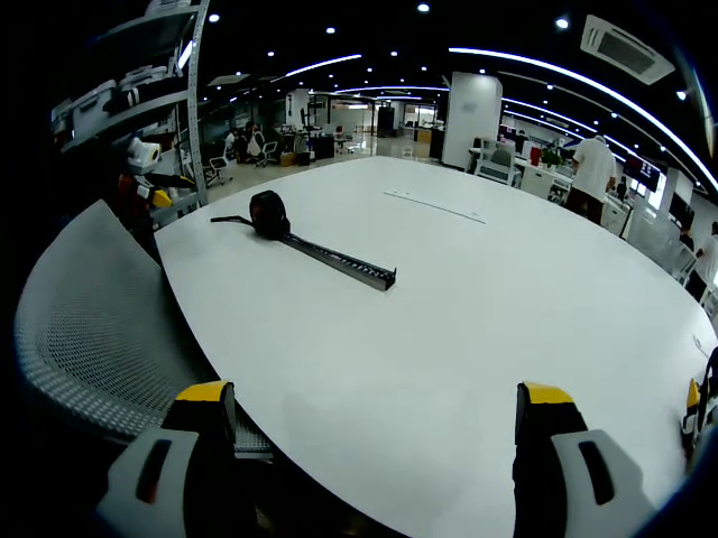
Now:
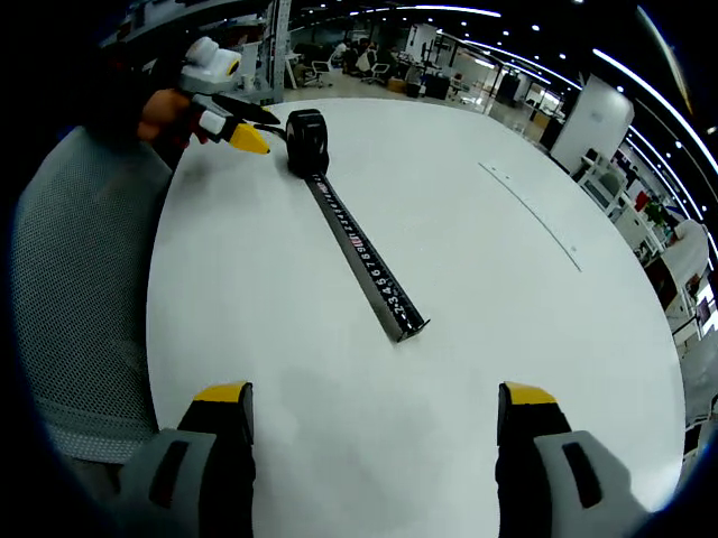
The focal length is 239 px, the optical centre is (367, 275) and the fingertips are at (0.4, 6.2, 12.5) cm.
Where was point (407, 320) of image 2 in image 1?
[385, 276]
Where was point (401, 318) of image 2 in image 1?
[382, 276]
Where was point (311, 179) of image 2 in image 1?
[284, 238]
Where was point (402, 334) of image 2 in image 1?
[385, 284]
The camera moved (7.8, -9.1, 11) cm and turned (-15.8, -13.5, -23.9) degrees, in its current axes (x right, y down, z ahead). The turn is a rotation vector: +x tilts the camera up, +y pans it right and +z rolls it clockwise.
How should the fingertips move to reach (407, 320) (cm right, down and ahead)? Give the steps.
Same point in image 1: (385, 276)
Lens distortion: small
With the camera's turn undone = (385, 276) rotated by (15.8, 13.5, 23.9) degrees = (456, 229)
Parallax in y = 229 − 320 = -91 px
Pixels from centre = 229 − 275 = -46 px
Depth = (focal length × move down − pixels from centre × move ahead) / parallax = (239 × (-9.1) − (-46) × 11) / (-91) = (-2174.9 − (-506)) / (-91) = -1668.9 / (-91) = 18.3 cm
Right of the camera = (x − centre x) × depth / focal length = (407 − 367) × 18.3 / 239 = 3.1 cm
Down from the camera = (y − centre y) × depth / focal length = (320 − 275) × 18.3 / 239 = 3.4 cm
From the fingertips = (right, down, depth) − fingertips = (3.1, 3.4, 18.3) − (0.4, 6.2, 12.5) = (2.7, -2.8, 5.8) cm
Is that point where the fingertips would close? no
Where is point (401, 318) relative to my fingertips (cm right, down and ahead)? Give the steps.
Same point in image 1: (382, 276)
Lens distortion: small
With the camera's turn undone = (382, 276) rotated by (15.8, 13.5, 23.9) degrees = (453, 228)
Parallax in y = 228 − 318 = -90 px
Pixels from centre = 228 − 275 = -47 px
Depth = (focal length × move down − pixels from centre × move ahead) / parallax = (239 × (-9.1) − (-47) × 11) / (-90) = (-2174.9 − (-517)) / (-90) = -1657.9 / (-90) = 18.4 cm
Right of the camera = (x − centre x) × depth / focal length = (401 − 367) × 18.4 / 239 = 2.6 cm
Down from the camera = (y − centre y) × depth / focal length = (318 − 275) × 18.4 / 239 = 3.3 cm
From the fingertips = (right, down, depth) − fingertips = (2.6, 3.3, 18.4) − (0.4, 6.2, 12.5) = (2.2, -2.9, 5.9) cm
Is that point where the fingertips would close? no
